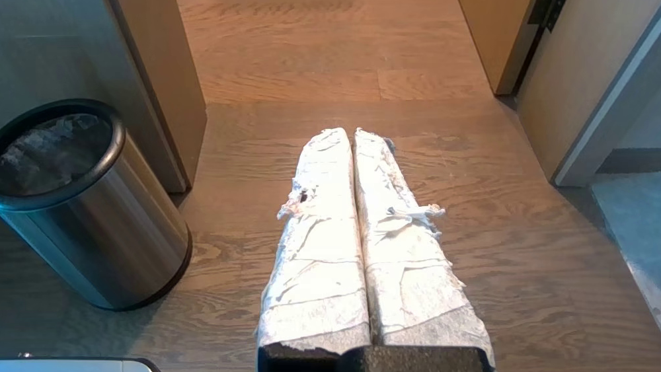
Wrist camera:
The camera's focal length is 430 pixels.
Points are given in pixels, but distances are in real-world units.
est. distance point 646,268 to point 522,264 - 23.6 cm
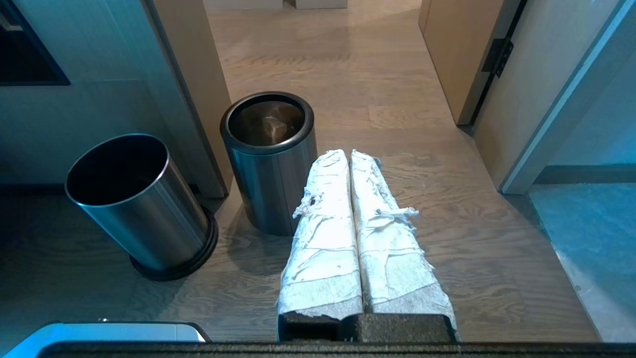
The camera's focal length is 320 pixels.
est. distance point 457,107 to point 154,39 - 95.5 cm
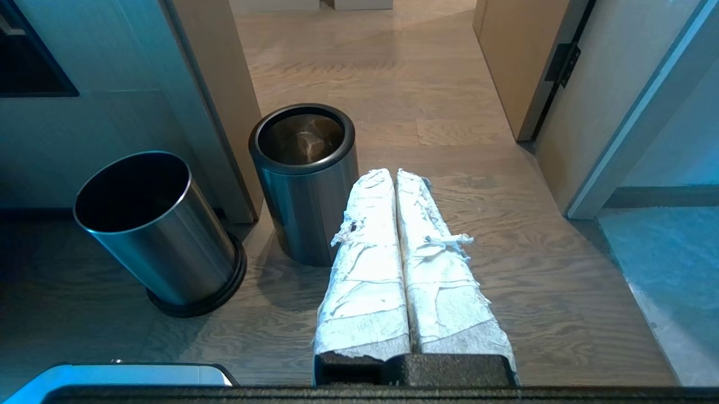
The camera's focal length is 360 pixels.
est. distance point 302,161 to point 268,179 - 12.3 cm
